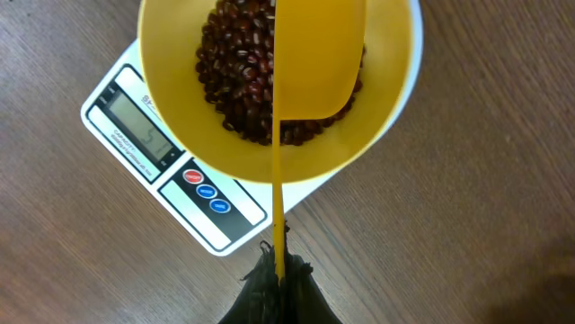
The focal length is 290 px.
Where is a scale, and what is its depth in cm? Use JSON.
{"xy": [218, 205], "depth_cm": 21.4}
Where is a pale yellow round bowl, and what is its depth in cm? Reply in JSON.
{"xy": [172, 18], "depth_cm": 14.3}
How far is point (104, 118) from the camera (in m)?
0.21
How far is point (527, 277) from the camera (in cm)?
23.5
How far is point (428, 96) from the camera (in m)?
0.21
